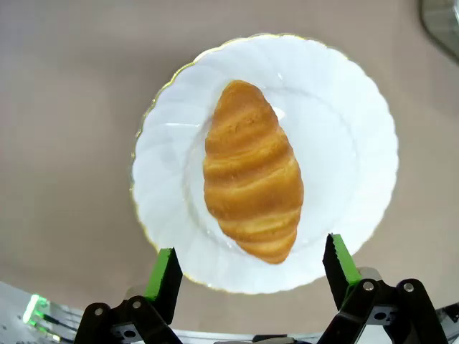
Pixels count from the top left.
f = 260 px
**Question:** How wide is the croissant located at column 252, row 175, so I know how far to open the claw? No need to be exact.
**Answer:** Best guess: 0.06 m.

